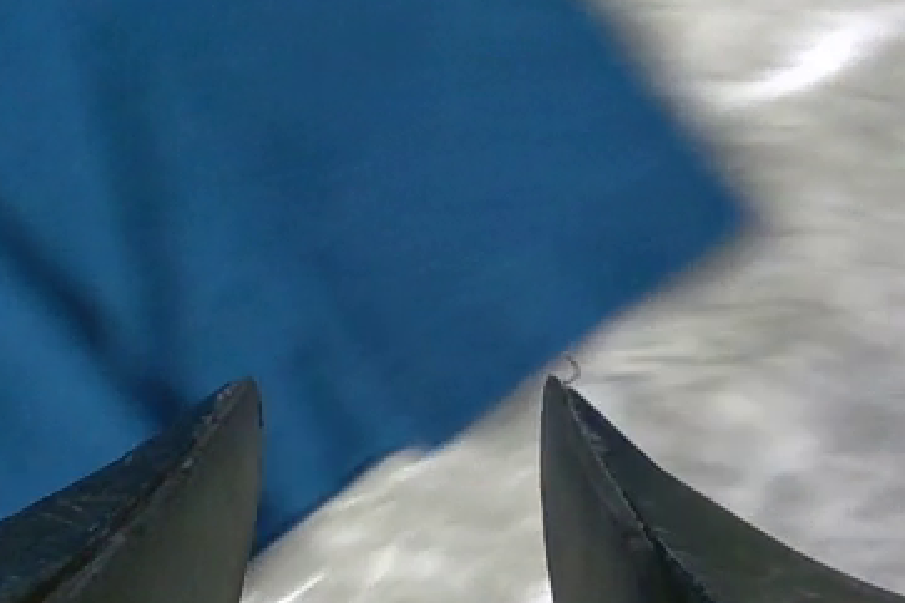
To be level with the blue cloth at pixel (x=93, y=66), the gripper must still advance 11 centimetres.
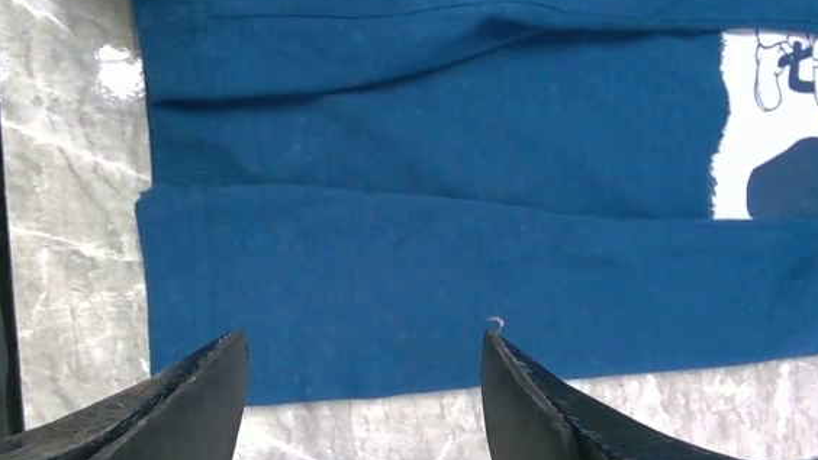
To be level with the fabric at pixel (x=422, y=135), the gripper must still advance 12 centimetres.
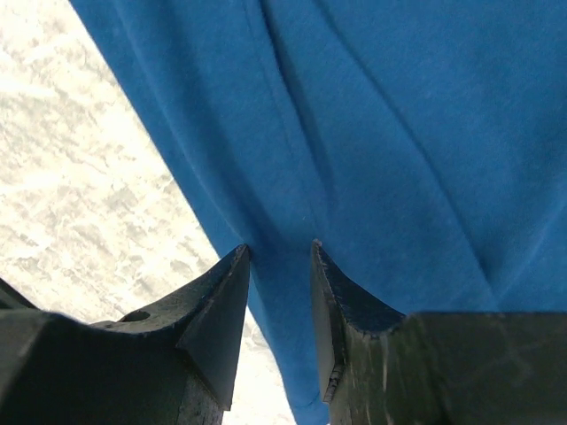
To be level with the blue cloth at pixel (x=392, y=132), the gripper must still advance 3 centimetres.
